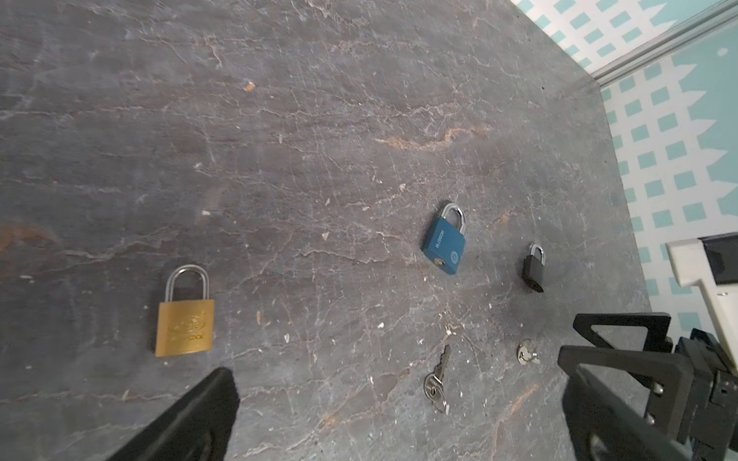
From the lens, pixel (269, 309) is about 8 inches away.
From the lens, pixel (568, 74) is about 23 inches away.
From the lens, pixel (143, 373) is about 7 inches away.
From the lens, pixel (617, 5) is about 22 inches away.
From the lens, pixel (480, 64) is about 16 inches away.
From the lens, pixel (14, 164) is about 7 inches away.
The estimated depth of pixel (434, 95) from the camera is 14 inches.
